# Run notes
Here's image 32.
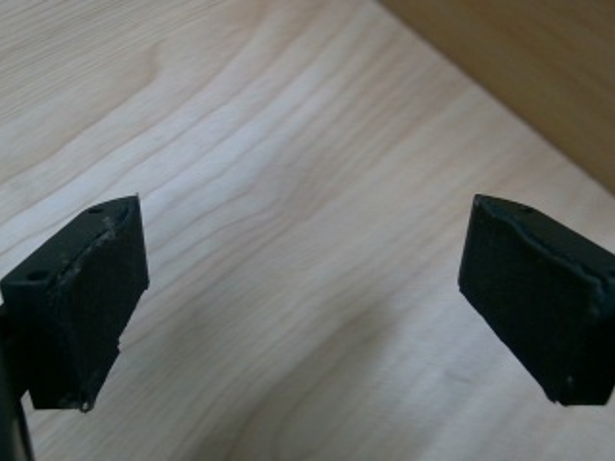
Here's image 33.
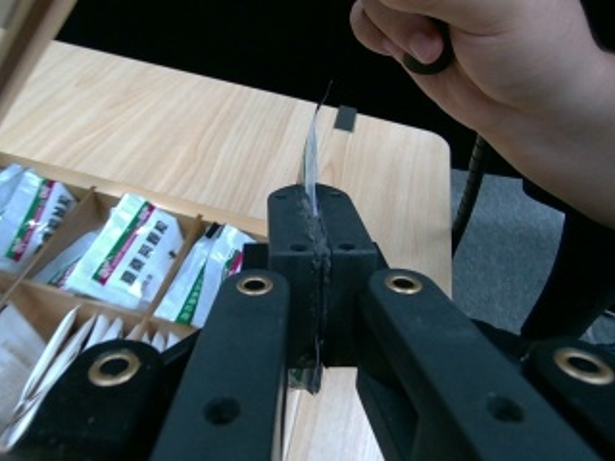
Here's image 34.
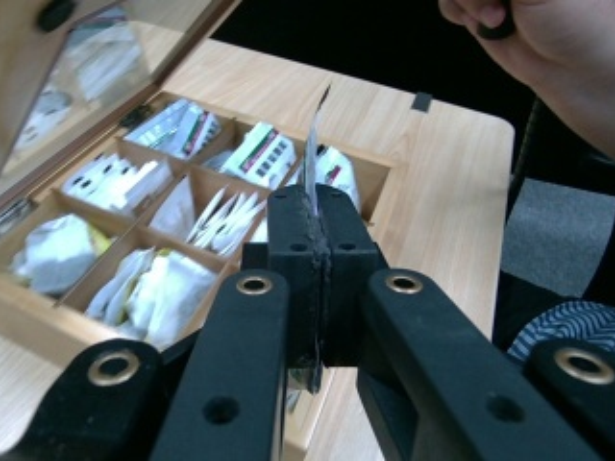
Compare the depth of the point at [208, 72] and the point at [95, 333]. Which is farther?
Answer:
The point at [208, 72]
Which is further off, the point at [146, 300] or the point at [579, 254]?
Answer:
The point at [579, 254]
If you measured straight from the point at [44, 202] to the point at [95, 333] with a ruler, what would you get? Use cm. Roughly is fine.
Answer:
12 centimetres
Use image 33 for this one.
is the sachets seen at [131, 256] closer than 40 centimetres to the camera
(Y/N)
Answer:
Y
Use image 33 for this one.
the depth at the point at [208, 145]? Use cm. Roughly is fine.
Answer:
40 centimetres
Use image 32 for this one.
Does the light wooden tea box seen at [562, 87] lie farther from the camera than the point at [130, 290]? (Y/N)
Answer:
Y
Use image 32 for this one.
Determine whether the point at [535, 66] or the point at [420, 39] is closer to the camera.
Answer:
The point at [535, 66]
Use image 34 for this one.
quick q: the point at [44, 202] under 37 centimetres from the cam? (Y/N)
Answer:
Y
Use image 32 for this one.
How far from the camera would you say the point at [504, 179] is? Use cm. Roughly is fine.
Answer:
15 centimetres
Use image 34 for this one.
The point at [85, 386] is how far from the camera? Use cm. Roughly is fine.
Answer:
5 centimetres
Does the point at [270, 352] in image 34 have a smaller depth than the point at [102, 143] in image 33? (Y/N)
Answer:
Y
